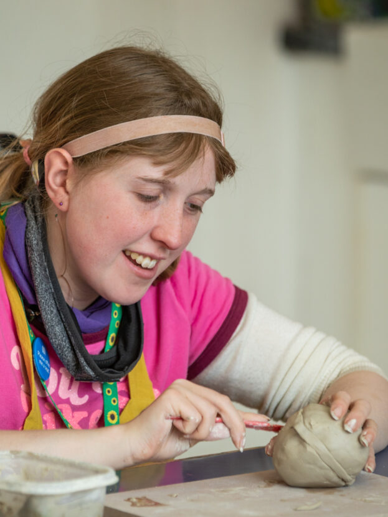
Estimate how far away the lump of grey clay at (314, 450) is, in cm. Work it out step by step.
Endpoints: (272, 448), (369, 448)
True span ≈ 8.9 cm
Span in pixels = 369 − 272 = 97 px
Focal length ≈ 1960 px
Distance from the camera = focal length × true span ÷ span in pixels = 1960 × 8.9 ÷ 97 = 179.8 cm
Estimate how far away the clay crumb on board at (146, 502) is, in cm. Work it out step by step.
Endpoints: (124, 499), (163, 505)
True span ≈ 3.5 cm
Span in pixels = √((163 − 124)² + (505 − 499)²) = 39 px
Distance from the camera = focal length × true span ÷ span in pixels = 1960 × 3.5 ÷ 39 = 175.9 cm
